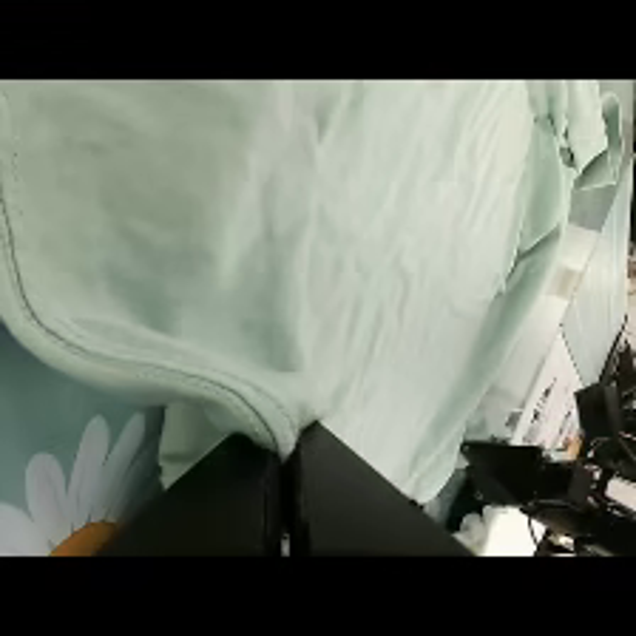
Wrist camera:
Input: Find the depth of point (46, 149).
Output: 0.176 m
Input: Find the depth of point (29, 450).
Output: 0.208 m
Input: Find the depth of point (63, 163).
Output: 0.181 m
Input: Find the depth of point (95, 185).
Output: 0.189 m
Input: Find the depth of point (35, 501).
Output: 0.216 m
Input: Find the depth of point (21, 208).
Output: 0.175 m
